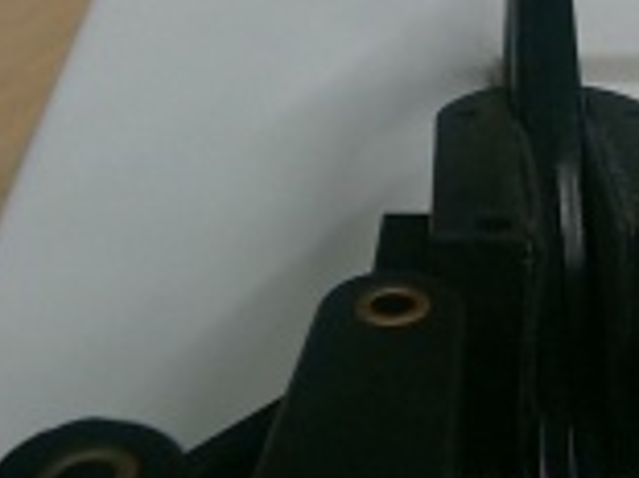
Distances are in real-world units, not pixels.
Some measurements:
Tell me the distance between the spot at pixel <22, 121> and the spot at pixel <496, 253>.

Around 9.2 inches

The spot at pixel <599, 451> — depth?

Around 3.3 inches

Can you tell how far the spot at pixel <68, 26> is from the camera?

Around 11.8 inches

If I'm looking through this camera, how far away is the spot at pixel <455, 348>?

Around 2.7 inches

